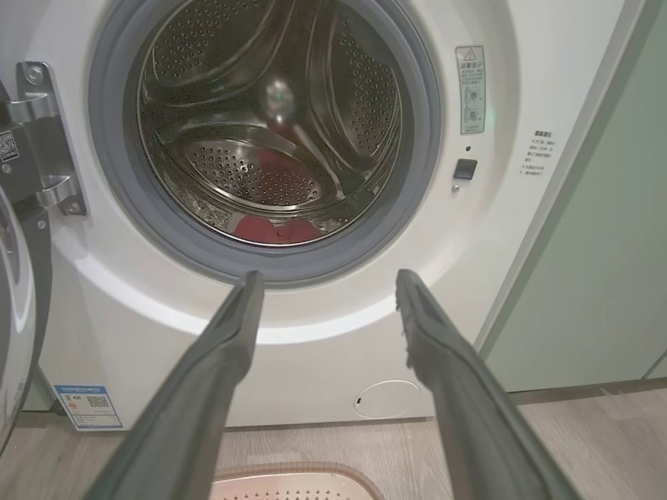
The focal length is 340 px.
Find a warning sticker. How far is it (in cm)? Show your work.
Pixel: (470, 54)
Edges: (469, 46), (474, 132)
Size in pixels = sqrt((474 - 469)**2 + (132 - 46)**2) = 86 px
True size ~ 8.0 cm
Depth = focal length * true size / size in pixels = 340 * 8.0 / 86 = 31.6 cm
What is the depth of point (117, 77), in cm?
28.2
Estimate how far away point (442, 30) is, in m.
0.296
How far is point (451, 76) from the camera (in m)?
0.317
